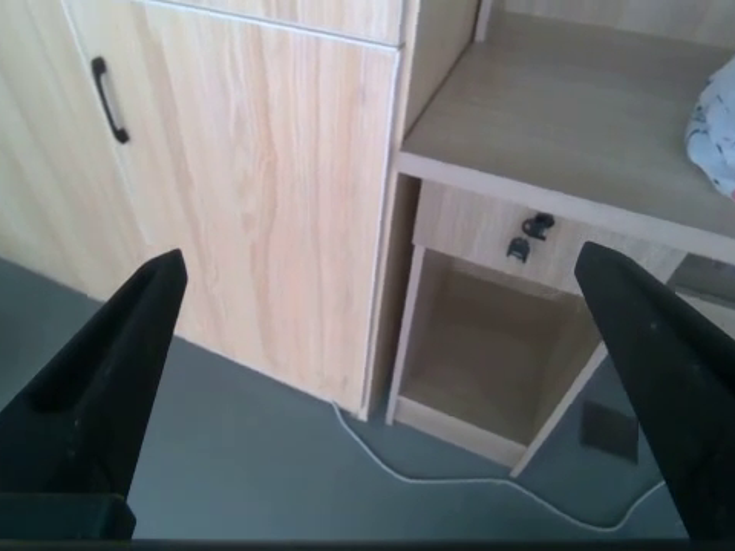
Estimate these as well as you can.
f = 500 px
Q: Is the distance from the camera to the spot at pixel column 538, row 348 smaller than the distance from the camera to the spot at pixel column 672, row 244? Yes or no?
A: no
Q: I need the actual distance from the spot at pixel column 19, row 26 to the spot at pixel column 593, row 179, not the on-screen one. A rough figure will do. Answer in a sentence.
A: I'd say 0.72m.
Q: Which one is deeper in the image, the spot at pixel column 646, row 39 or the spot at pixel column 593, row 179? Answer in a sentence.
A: It's the spot at pixel column 646, row 39.
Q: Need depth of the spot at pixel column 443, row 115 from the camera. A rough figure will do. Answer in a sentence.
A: It's roughly 0.60m from the lens.
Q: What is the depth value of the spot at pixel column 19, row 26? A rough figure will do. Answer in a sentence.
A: I'd say 0.62m.
